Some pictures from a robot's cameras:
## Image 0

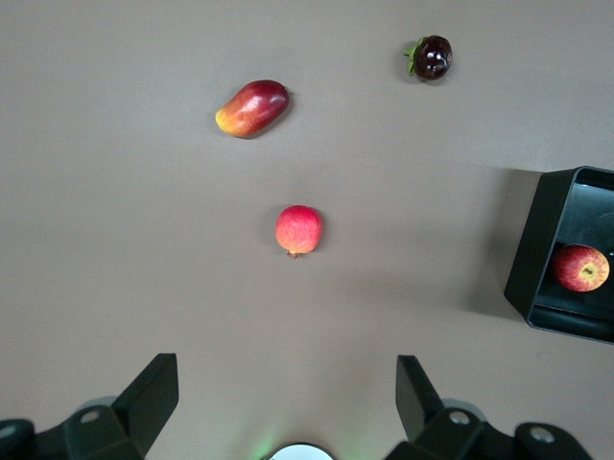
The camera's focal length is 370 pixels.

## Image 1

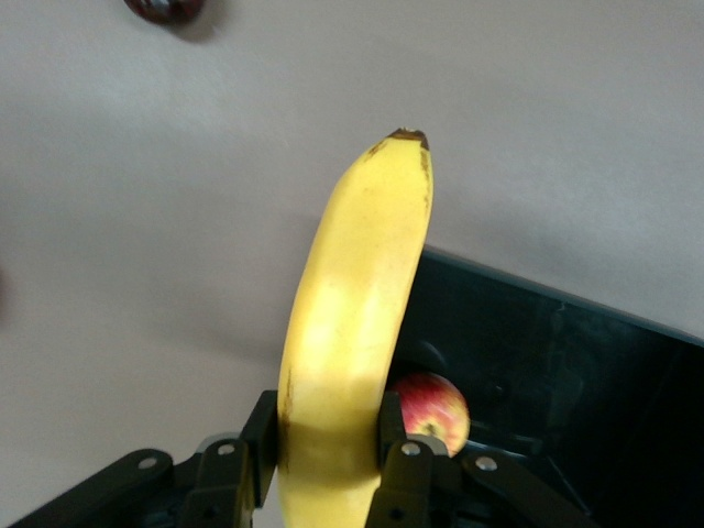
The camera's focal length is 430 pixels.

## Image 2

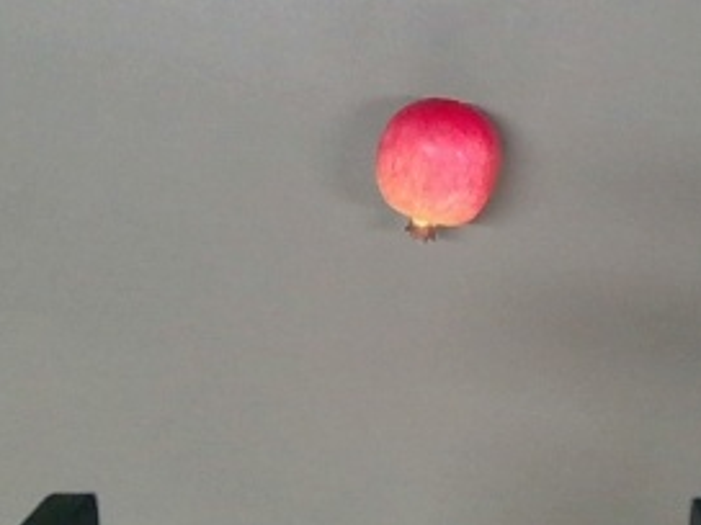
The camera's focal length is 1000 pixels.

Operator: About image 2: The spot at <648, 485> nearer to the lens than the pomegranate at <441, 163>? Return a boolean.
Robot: False
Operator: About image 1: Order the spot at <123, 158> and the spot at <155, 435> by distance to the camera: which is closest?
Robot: spot at <123, 158>
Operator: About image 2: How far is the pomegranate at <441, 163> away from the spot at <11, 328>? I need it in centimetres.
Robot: 34.6
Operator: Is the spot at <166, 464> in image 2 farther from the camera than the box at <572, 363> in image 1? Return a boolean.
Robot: True
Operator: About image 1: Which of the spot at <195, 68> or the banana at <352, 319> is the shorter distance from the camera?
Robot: banana at <352, 319>
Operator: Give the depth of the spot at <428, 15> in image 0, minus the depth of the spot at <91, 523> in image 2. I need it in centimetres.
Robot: 41.8
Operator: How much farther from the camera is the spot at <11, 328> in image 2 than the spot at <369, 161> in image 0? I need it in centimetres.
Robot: 11.6
